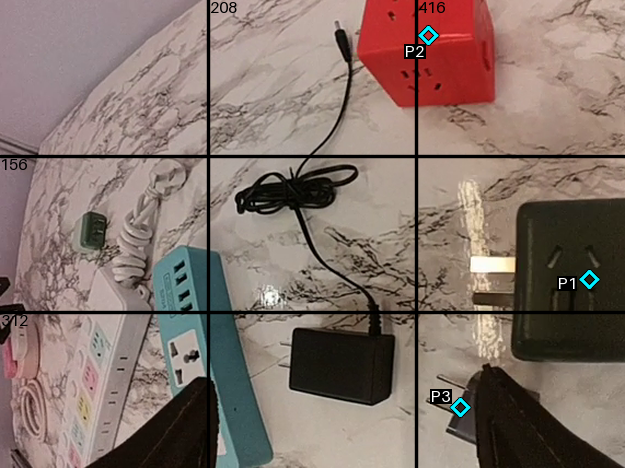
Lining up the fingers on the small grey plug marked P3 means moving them 0.05 m right and 0.05 m down.
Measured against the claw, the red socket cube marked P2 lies right.
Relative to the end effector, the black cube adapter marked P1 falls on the right.
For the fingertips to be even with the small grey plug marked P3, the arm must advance 0.03 m.
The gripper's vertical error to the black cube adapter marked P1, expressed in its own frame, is 0.02 m up.
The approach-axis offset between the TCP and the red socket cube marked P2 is 0.11 m.
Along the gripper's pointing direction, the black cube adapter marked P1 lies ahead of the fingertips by 0.02 m.
